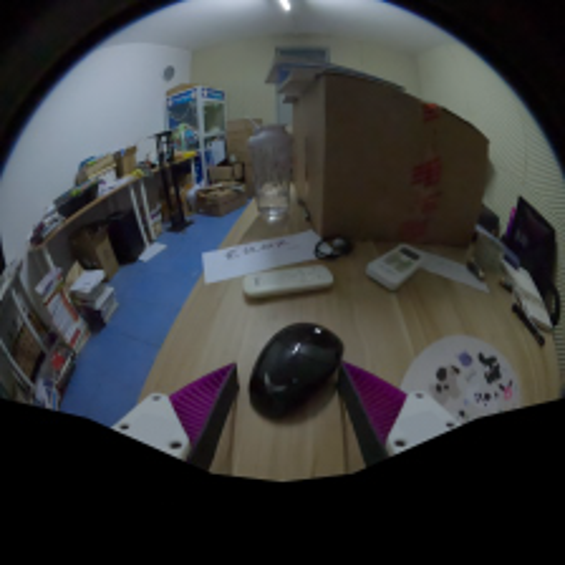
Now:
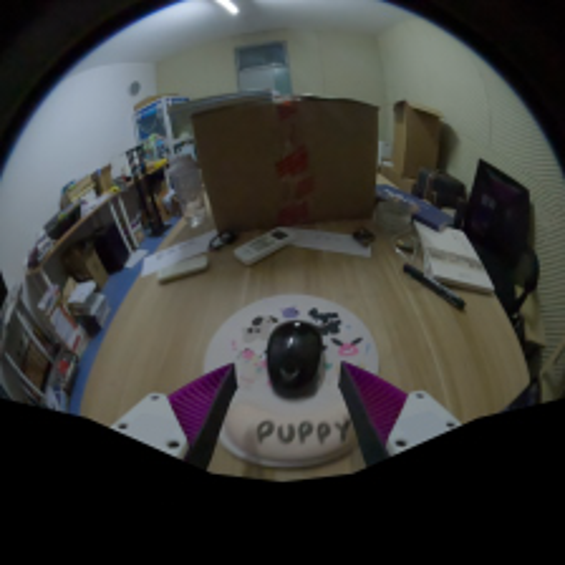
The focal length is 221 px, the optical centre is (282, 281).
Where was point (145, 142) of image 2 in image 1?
[174, 130]
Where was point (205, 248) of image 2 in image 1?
[312, 255]
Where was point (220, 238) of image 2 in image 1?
[330, 244]
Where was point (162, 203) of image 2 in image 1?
[186, 196]
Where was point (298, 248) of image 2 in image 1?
[432, 274]
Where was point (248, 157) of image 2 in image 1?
[388, 148]
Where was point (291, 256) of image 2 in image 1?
[430, 283]
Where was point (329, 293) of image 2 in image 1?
[481, 334]
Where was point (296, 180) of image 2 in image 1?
[426, 192]
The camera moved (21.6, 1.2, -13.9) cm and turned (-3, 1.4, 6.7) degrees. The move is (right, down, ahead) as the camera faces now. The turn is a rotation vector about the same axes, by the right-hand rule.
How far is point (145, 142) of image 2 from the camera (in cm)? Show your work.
Same point in image 1: (174, 130)
Lens distortion: too large to triangulate
Estimated depth ~ 236.9 cm
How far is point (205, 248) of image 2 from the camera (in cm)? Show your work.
Same point in image 1: (312, 255)
Lens distortion: small
Corrected for the turn = (312, 255) rotated by (3, -1.4, -6.7) degrees = (303, 240)
Shift in x = 303 - 205 = 98 px
Pixels from centre = 303 - 282 = 21 px
Depth = (focal length * move right - pixels from centre * move ahead) / shift = (221 * 21.6 - 21 * (-13.9)) / 98 = (4773.6 - (-291.9)) / 98 = 5065.5 / 98 = 51.7 cm
